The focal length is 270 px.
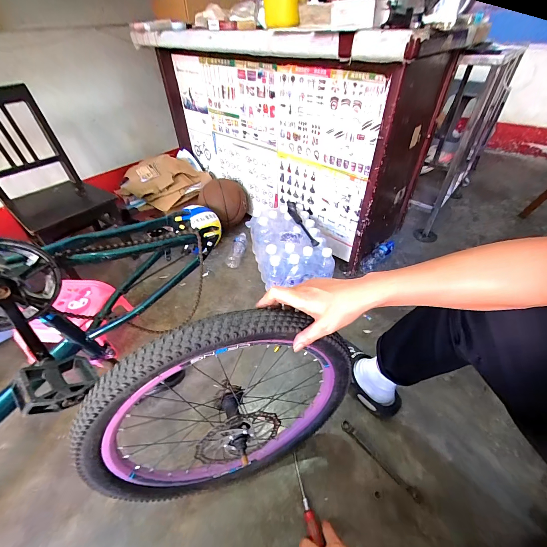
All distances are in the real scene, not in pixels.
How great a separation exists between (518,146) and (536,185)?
52.9 cm

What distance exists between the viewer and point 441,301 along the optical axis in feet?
1.183

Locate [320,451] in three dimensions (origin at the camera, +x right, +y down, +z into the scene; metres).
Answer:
(0.121, 0.453, 0.686)

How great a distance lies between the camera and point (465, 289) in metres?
0.345

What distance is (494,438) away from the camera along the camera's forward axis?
68.2 centimetres

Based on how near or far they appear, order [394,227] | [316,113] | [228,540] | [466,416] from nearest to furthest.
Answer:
[228,540], [466,416], [316,113], [394,227]

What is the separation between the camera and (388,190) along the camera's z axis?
1064mm

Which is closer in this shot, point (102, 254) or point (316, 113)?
point (102, 254)

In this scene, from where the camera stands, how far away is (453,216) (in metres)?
1.443

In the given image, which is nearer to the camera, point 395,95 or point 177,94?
point 395,95

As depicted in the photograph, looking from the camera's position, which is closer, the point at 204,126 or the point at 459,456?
the point at 459,456

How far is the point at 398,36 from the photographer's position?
1.924 ft

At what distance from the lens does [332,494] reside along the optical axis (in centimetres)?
61.5

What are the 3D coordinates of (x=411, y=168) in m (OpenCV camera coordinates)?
(0.546, -0.416, 1.069)

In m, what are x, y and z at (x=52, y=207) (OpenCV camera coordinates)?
(-0.860, -0.256, 1.049)

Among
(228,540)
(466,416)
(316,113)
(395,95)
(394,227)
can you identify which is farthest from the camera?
(394,227)

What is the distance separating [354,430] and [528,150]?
2.342 metres

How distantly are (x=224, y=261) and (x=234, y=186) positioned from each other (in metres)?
0.393

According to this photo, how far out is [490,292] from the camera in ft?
1.105

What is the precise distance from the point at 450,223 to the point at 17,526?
1866 mm

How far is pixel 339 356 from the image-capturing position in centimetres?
48.6

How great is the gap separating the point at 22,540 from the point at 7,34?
4.970 ft

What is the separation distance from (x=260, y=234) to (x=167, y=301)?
439 mm
